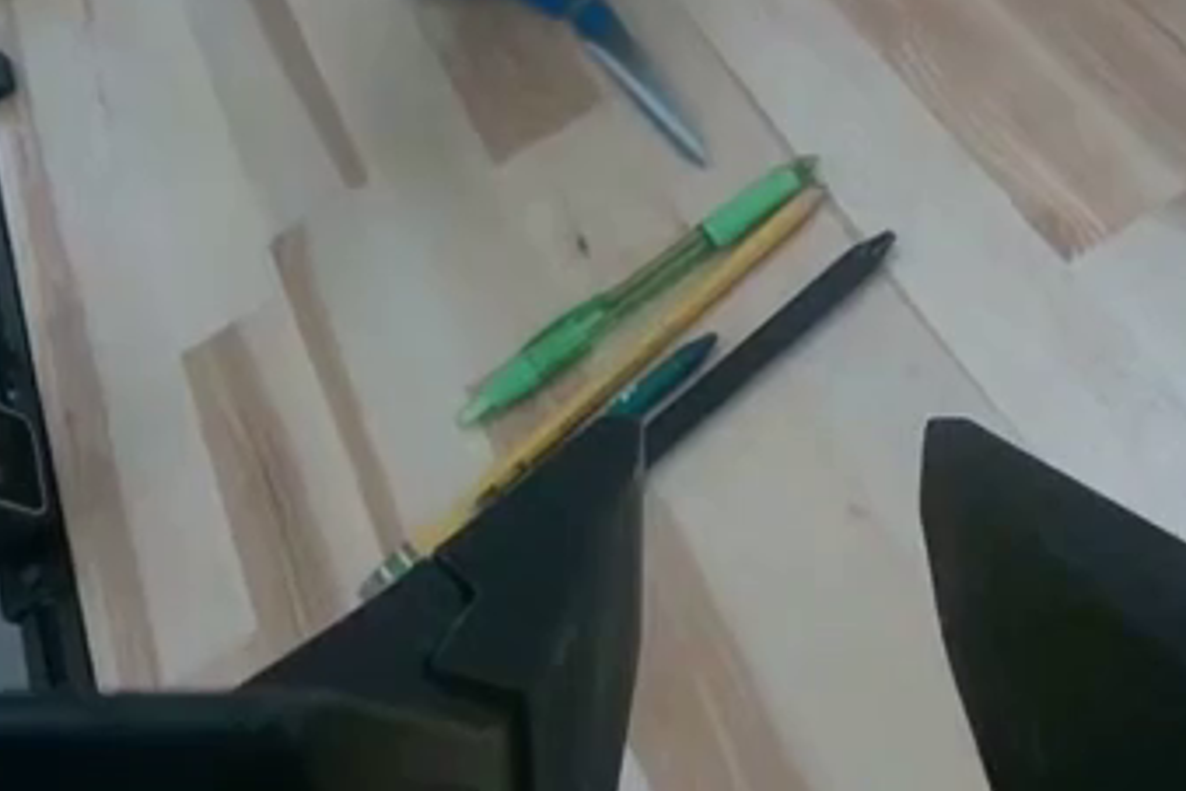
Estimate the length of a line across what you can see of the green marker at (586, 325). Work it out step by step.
Physical size ≈ 14.2 cm
Opposite edges: (459, 420), (809, 159)
Apparent size = √((809 - 459)² + (420 - 159)²) = 437 px
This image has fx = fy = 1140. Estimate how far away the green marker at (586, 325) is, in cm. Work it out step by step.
Distance = focal length · physical size / apparent size = 1140 · 14.2 / 437 = 37.0 cm
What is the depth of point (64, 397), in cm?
41.2
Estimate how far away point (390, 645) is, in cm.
6.3
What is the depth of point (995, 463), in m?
0.094
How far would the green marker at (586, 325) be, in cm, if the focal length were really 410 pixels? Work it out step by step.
Distance = focal length · physical size / apparent size = 410 · 14.2 / 437 = 13.3 cm
